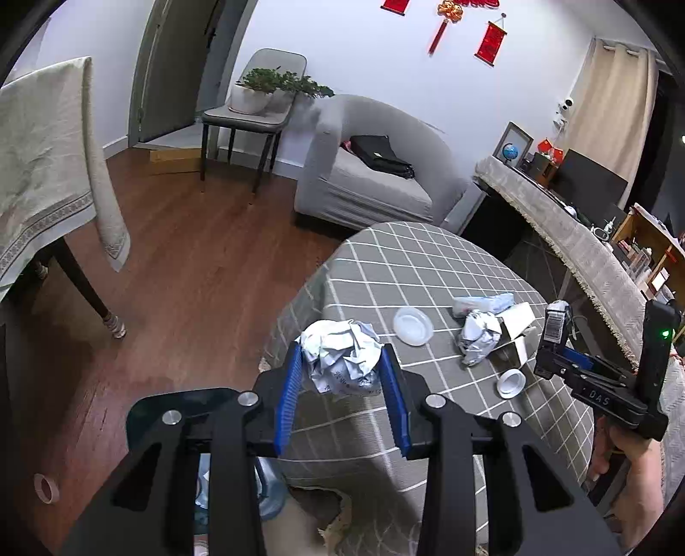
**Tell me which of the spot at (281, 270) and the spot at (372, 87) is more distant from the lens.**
the spot at (372, 87)

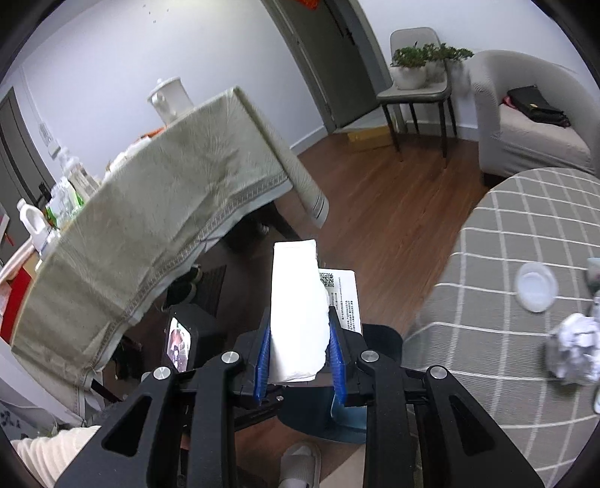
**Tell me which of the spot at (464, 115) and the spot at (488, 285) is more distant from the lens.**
the spot at (464, 115)

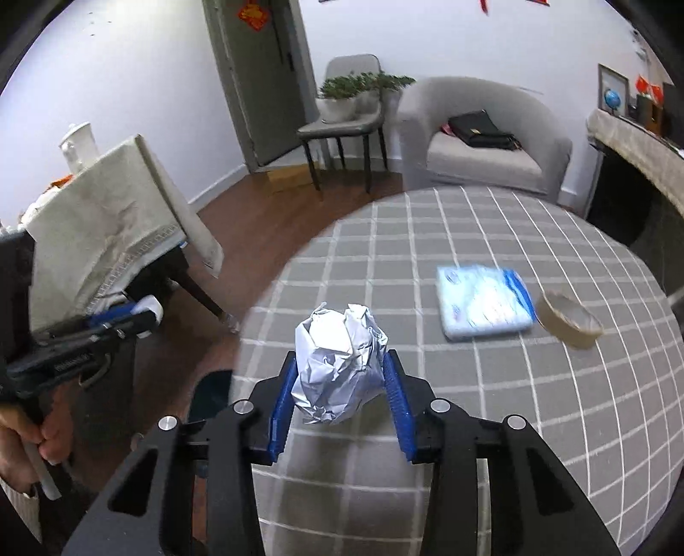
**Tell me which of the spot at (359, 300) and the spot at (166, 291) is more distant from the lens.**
the spot at (166, 291)

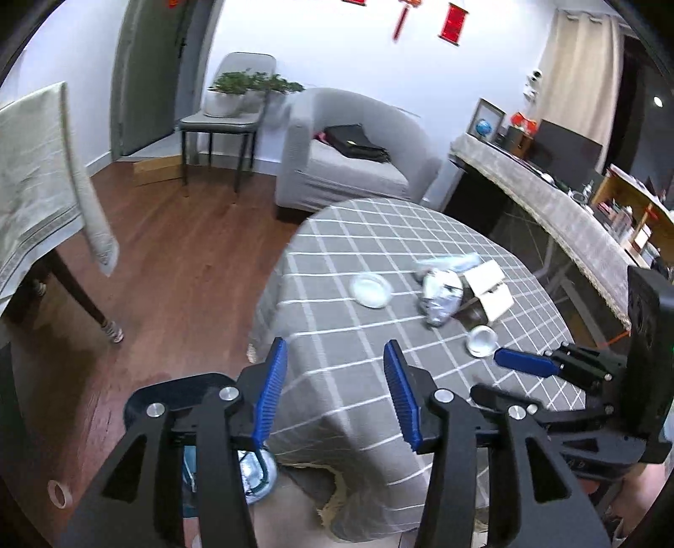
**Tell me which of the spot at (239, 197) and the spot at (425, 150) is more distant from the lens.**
the spot at (239, 197)

